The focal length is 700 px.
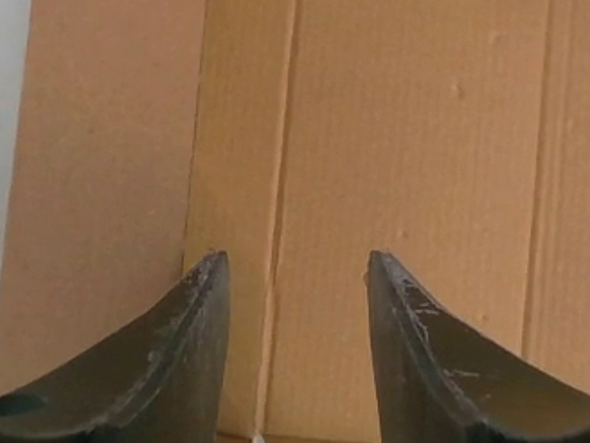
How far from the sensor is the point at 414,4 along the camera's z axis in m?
0.26

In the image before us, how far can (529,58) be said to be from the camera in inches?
9.97

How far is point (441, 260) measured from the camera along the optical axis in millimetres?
257

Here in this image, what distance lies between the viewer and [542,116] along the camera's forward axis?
0.25m

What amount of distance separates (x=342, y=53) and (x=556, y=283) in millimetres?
115

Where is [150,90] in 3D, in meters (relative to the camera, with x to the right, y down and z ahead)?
(-0.035, -0.031, 0.167)

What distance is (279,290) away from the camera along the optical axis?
0.857ft

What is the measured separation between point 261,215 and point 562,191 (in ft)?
0.36

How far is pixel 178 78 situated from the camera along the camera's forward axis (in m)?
0.17

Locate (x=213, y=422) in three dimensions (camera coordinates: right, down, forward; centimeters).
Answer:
(-1.4, 3.5, 12.7)

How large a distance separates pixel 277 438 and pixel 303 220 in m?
0.08

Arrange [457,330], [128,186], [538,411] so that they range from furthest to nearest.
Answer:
[128,186] → [457,330] → [538,411]

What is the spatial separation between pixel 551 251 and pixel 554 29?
81 millimetres

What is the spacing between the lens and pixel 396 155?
0.844 feet

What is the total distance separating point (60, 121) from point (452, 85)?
5.71 inches

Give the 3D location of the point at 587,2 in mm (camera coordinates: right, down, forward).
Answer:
(108, -81, 251)

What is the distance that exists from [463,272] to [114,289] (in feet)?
0.45

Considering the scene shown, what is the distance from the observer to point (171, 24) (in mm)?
166

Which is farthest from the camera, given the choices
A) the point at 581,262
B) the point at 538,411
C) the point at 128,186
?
the point at 581,262

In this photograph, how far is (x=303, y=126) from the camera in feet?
0.85

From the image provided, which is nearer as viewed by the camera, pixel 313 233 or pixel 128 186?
pixel 128 186

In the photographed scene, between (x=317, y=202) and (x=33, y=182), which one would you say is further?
(x=317, y=202)

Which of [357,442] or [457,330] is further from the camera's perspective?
[357,442]
